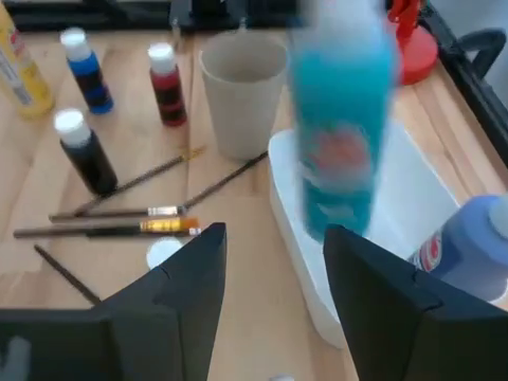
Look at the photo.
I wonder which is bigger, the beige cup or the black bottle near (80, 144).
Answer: The beige cup.
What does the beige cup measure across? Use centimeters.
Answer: 6.9 cm.
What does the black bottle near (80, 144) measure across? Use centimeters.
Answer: 3.0 cm.
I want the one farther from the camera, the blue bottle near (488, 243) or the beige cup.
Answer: The beige cup.
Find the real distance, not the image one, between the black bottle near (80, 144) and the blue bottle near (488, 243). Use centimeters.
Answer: 32.4 cm.
